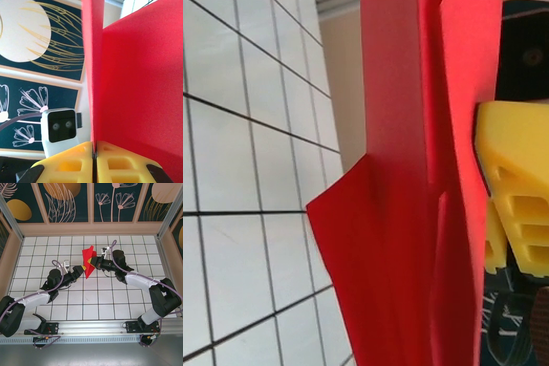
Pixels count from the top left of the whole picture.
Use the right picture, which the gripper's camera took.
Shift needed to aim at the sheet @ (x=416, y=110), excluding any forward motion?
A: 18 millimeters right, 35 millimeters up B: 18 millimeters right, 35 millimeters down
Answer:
A
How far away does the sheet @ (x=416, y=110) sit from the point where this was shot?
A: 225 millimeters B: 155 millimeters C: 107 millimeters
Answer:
C
